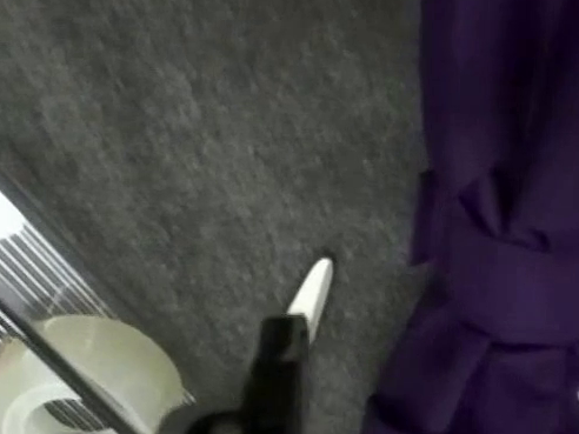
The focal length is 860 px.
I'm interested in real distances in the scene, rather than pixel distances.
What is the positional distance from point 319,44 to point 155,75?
0.041 metres

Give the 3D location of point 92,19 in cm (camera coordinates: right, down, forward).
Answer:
(-4.6, -4.6, 21.3)

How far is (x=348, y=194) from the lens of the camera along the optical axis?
9.12 inches

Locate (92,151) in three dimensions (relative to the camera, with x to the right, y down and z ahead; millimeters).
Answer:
(-49, -17, 228)

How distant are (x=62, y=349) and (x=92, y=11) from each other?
0.299 ft

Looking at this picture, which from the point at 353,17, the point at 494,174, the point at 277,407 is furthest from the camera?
the point at 353,17

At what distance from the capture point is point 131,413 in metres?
0.240

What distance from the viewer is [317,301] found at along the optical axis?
0.242 meters

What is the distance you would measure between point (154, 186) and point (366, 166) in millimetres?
56

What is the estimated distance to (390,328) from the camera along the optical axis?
251mm

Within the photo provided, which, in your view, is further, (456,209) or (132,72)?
(132,72)

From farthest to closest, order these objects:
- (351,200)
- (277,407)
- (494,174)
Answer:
(351,200) > (494,174) > (277,407)

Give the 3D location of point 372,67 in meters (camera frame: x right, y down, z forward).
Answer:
(0.021, -0.037, 0.215)

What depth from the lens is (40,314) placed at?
0.822 ft

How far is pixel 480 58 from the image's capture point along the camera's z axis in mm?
169

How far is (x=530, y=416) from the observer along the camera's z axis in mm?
198

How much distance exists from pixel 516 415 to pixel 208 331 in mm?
96

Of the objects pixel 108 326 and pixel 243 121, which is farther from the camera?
pixel 108 326

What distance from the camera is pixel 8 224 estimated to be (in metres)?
0.237

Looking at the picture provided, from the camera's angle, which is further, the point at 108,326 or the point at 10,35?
the point at 108,326

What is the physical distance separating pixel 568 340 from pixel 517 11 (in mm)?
79

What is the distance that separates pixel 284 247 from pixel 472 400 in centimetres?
6.9

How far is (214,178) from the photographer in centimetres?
23.1
